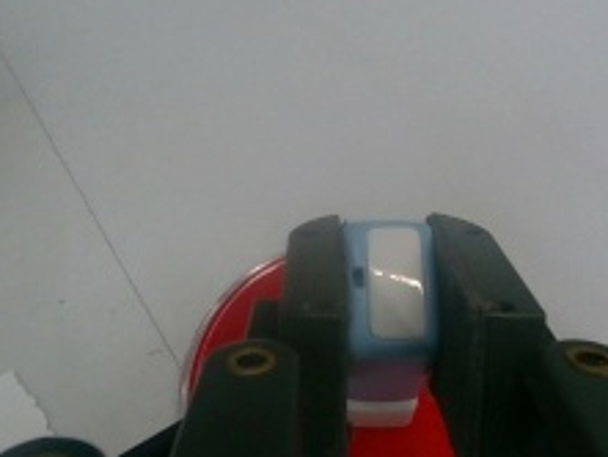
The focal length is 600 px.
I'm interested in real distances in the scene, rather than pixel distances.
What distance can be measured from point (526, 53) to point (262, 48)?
3.80 inches

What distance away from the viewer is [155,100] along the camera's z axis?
20.5 centimetres

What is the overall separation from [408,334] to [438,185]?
0.103 meters

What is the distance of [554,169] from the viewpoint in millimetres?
186

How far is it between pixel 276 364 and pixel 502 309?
29 millimetres

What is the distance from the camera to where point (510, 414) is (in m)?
0.075

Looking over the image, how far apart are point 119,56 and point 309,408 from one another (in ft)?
0.580

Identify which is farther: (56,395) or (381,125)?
(381,125)

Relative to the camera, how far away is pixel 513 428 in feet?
0.248

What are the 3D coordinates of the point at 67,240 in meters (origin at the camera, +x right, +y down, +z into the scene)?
(-0.068, 0.004, 0.176)

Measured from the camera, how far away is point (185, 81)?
0.210m

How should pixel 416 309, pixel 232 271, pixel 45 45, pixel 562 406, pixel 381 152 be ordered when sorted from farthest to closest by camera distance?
1. pixel 45 45
2. pixel 381 152
3. pixel 232 271
4. pixel 416 309
5. pixel 562 406

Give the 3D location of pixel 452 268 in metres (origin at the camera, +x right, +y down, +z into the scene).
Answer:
(0.021, 0.006, 0.084)

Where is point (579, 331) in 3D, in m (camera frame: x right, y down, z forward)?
(0.074, 0.028, 0.156)

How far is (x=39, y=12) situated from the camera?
23.1 centimetres

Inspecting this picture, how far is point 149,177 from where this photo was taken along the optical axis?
18.8cm

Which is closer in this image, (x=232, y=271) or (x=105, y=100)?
(x=232, y=271)

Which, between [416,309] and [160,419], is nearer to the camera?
[416,309]

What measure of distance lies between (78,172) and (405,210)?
4.01 inches

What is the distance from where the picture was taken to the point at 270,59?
0.216m

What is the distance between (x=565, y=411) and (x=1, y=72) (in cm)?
21.4

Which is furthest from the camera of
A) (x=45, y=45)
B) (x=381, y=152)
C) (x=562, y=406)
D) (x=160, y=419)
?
(x=45, y=45)

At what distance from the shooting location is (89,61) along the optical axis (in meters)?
0.216
